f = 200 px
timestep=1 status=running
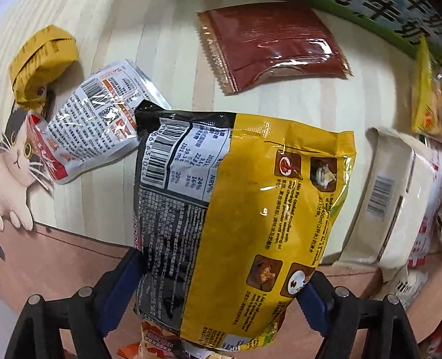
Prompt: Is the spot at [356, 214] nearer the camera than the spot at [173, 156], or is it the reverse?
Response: spot at [173, 156]

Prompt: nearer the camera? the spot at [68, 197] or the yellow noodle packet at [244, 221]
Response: yellow noodle packet at [244, 221]

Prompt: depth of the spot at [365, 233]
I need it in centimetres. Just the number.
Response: 13.1

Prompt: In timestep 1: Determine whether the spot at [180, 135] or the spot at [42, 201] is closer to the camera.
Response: spot at [180, 135]

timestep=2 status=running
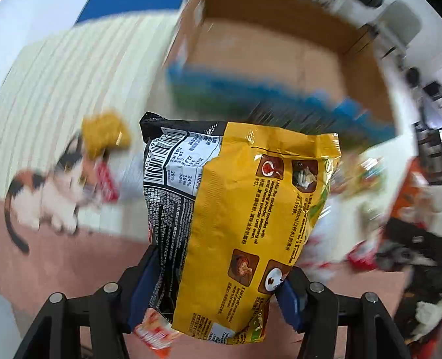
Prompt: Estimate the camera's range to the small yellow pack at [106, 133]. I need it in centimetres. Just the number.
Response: 25.4

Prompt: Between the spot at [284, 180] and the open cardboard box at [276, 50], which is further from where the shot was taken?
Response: open cardboard box at [276, 50]

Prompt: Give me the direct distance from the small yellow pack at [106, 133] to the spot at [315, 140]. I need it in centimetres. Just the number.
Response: 27.3

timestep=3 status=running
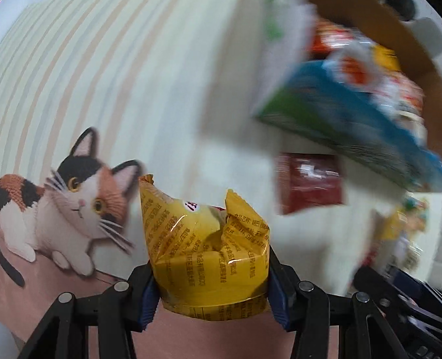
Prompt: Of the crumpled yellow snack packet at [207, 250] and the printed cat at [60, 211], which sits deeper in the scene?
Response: printed cat

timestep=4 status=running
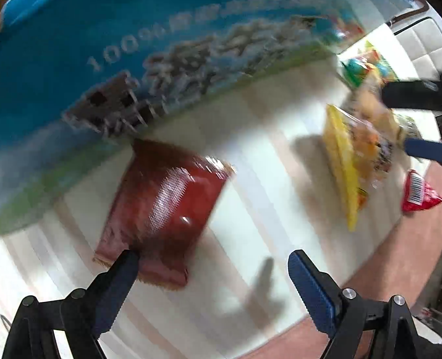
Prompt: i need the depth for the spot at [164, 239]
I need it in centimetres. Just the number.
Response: 11.9

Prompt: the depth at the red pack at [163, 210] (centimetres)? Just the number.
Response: 12.0

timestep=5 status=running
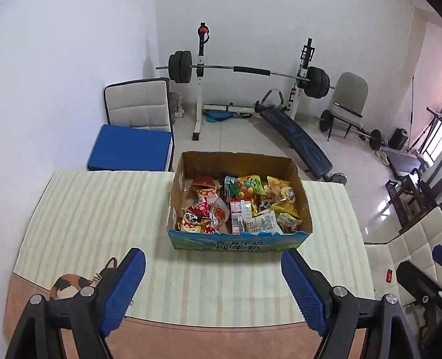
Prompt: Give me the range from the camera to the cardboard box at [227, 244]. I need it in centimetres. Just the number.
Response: 42.1

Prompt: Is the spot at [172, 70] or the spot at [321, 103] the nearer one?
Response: spot at [172, 70]

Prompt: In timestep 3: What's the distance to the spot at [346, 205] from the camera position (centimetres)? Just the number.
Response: 21.8

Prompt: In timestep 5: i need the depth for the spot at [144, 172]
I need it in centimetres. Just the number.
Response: 62.4

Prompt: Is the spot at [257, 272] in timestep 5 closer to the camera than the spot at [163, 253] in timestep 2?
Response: Nope

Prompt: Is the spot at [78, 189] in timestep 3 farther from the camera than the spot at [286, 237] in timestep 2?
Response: Yep

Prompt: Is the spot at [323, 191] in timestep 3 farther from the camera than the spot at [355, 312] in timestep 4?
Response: Yep

